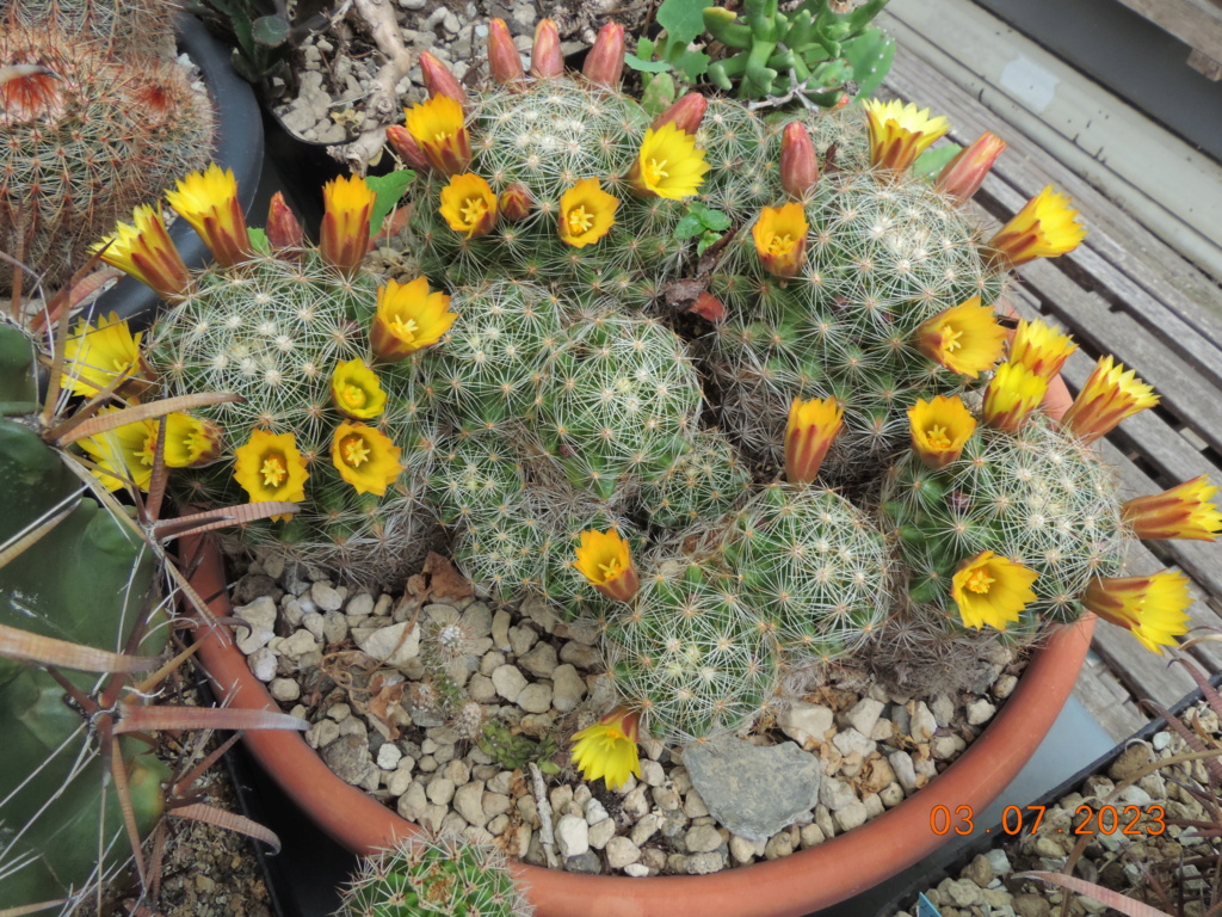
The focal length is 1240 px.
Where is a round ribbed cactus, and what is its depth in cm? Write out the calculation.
Location: (295, 399)
Endpoints: (218, 266), (397, 577)
Apparent size = sqrt((397 - 218)^2 + (577 - 266)^2) = 359 px
True size: about 8.6 cm
Distance = focal length * true size / apparent size = 1240 * 8.6 / 359 = 29.7 cm
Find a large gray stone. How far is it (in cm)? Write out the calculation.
Location: (754, 783)
Endpoints: (683, 763), (818, 799)
Apparent size = sqrt((818 - 683)^2 + (799 - 763)^2) = 140 px
True size: about 3.7 cm
Distance = focal length * true size / apparent size = 1240 * 3.7 / 140 = 32.8 cm
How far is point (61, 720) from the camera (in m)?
0.252
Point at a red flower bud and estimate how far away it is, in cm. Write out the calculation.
Location: (798, 161)
Endpoints: (796, 121), (801, 199)
Apparent size = sqrt((801 - 796)^2 + (199 - 121)^2) = 78 px
True size: about 2.0 cm
Distance = focal length * true size / apparent size = 1240 * 2.0 / 78 = 31.8 cm
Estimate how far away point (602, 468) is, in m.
0.306
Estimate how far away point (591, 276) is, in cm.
32.6
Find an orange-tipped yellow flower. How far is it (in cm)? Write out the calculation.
Location: (1037, 232)
Endpoints: (993, 256), (1075, 210)
Apparent size = sqrt((1075 - 993)^2 + (256 - 210)^2) = 94 px
True size: about 2.5 cm
Distance = focal length * true size / apparent size = 1240 * 2.5 / 94 = 33.0 cm
